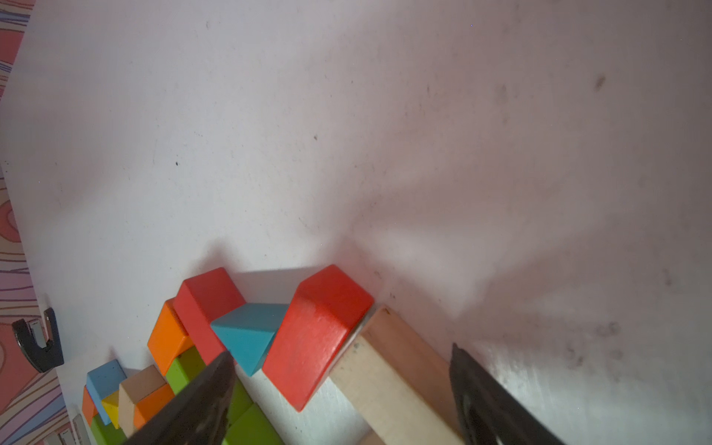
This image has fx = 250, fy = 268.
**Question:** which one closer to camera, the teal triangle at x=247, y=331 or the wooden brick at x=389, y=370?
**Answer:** The wooden brick

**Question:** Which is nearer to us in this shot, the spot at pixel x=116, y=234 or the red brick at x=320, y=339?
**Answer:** The red brick at x=320, y=339

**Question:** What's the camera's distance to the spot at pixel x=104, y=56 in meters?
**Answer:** 0.240 metres

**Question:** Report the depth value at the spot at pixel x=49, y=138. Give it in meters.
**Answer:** 0.351 metres

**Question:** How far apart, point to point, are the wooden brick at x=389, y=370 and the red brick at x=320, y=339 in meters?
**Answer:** 0.034 metres

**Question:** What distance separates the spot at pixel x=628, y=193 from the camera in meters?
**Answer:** 0.081 metres

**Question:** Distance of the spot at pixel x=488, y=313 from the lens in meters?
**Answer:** 0.106 metres

